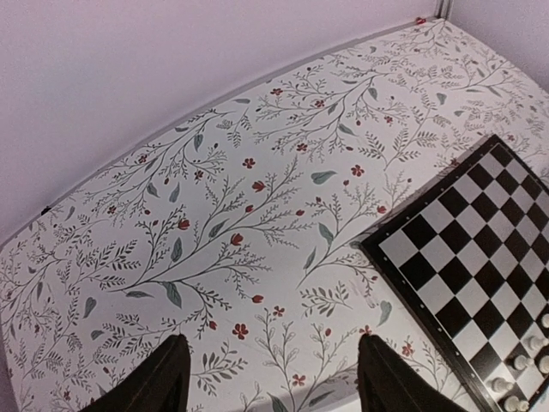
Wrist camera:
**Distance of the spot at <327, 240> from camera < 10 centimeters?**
No.

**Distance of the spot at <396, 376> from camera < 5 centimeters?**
No.

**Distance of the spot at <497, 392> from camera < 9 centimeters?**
No.

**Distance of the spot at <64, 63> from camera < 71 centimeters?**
Yes.

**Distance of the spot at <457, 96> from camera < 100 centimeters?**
Yes.

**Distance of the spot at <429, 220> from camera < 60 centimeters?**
Yes.

